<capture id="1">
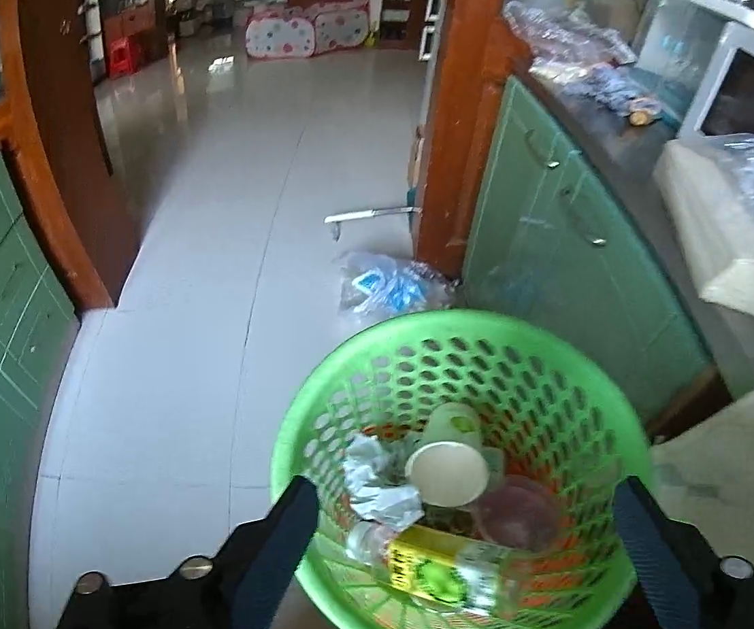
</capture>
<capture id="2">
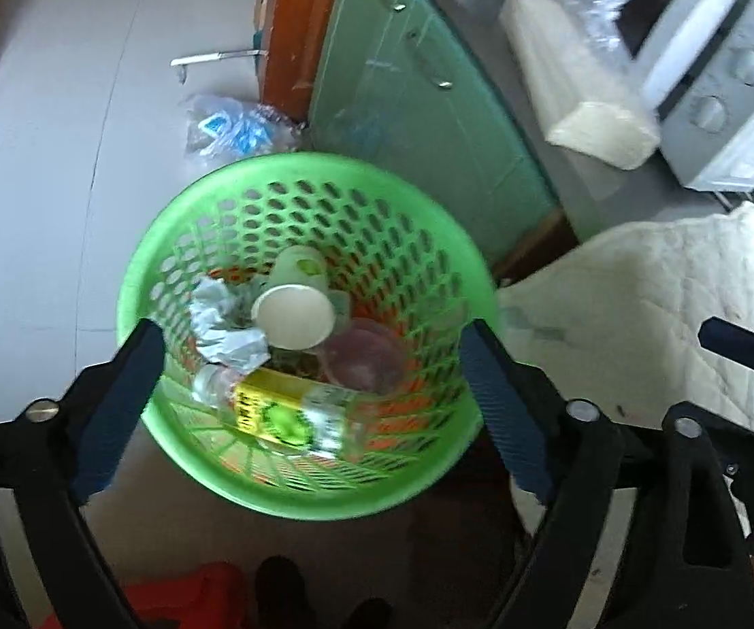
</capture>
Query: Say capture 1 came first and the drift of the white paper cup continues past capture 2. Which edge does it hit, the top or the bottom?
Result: the top
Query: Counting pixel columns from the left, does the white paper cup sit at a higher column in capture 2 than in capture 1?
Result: no
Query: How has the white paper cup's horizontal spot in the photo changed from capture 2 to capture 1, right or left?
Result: right
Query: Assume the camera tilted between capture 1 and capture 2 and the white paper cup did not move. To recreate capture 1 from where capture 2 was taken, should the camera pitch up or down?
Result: up
